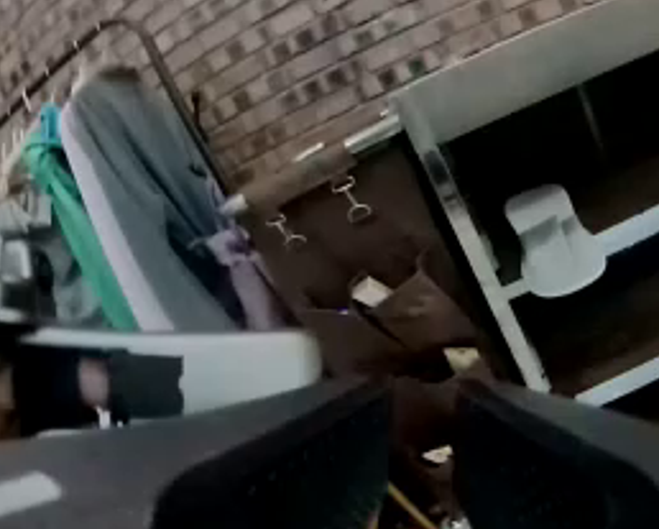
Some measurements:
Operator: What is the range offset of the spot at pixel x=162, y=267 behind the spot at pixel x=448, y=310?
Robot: 142 mm.
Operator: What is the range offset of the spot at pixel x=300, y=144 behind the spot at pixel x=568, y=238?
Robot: 533 mm.
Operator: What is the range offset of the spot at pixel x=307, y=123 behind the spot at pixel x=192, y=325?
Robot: 269 mm.
